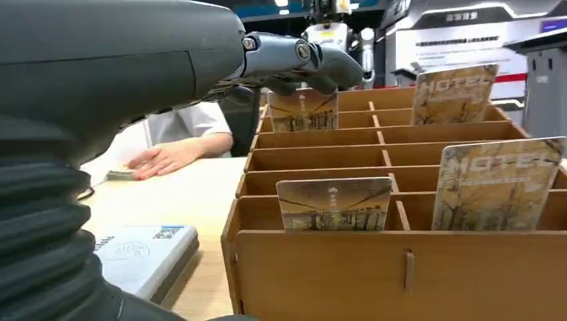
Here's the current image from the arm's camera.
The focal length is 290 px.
1. From the camera, how far is point <350, 130>? Answer in cm.
~21.7 centimetres
2. Which is further off, point <98, 178> or point <384, 218>?
point <98, 178>
3. How far from the camera would you say point <533, 229> is? Answer in cm.
~14.7 centimetres
